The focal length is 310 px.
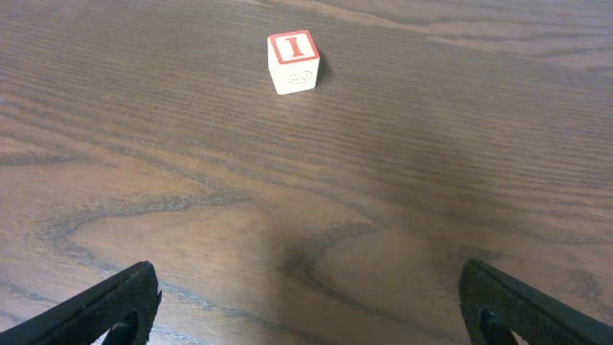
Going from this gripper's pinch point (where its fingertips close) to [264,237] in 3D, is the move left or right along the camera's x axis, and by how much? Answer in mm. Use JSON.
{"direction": "left", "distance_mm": 23}

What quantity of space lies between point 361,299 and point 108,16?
0.289 m

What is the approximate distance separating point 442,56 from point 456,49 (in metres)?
0.018

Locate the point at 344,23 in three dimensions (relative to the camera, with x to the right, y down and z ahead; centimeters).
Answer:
(3.6, -13.0, 27.3)

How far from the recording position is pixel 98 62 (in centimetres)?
23.2

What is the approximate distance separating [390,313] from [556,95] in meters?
0.229

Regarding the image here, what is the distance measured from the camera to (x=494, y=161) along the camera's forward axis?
22.0 cm

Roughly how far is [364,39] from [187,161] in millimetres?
178

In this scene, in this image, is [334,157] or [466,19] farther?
[466,19]

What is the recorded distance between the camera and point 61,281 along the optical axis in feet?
0.540

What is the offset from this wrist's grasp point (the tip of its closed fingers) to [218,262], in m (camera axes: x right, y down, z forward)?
(-0.048, 0.017, 0.081)

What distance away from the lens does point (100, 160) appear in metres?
0.197

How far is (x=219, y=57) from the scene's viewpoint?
0.244 metres

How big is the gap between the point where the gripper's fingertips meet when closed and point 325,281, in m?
0.086

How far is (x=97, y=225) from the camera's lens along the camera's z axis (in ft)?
0.588

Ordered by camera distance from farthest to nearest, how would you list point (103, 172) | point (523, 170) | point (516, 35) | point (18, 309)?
1. point (516, 35)
2. point (523, 170)
3. point (103, 172)
4. point (18, 309)

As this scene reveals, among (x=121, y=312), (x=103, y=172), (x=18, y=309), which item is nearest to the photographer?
(x=121, y=312)

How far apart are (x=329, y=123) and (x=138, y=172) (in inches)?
5.15

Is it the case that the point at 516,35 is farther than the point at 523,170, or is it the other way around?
the point at 516,35

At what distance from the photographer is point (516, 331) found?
65 millimetres

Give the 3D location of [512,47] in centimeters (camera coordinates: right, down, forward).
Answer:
(18.8, -11.1, 27.6)

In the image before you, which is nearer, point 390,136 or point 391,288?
point 391,288

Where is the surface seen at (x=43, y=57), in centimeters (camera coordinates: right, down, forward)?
(-19.5, -8.4, 23.0)

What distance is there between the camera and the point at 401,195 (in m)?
0.202

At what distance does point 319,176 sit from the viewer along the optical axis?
204mm

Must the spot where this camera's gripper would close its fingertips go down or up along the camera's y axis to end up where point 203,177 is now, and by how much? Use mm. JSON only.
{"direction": "up", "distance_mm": 30}

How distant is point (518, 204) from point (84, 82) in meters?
0.315
